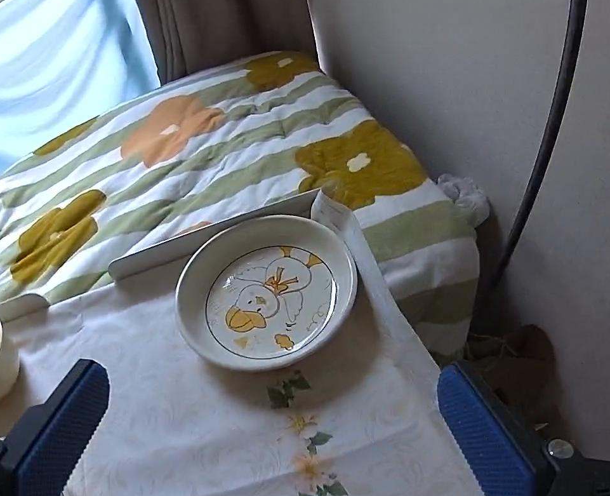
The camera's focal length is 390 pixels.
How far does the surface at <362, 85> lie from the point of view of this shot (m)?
1.122
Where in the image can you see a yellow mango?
Yellow mango not found
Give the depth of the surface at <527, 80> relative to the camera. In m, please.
0.516
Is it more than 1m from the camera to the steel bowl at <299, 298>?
Not in view
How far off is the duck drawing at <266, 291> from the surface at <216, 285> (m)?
0.056
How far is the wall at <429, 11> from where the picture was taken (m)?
0.661
